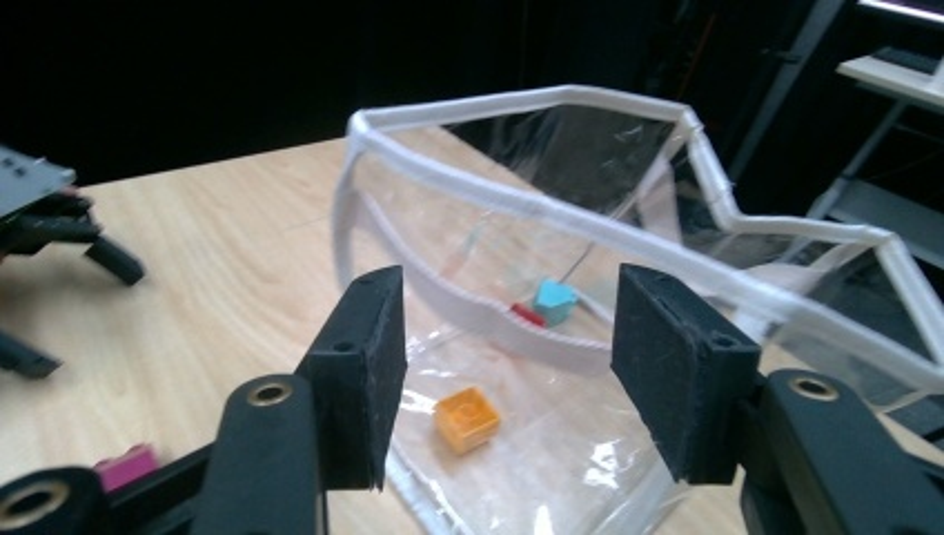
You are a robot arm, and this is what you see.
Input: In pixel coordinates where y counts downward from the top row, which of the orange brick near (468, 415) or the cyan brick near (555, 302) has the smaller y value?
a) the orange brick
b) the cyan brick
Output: b
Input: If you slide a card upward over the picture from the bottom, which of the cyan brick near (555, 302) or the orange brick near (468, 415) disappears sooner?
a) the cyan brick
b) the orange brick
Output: b
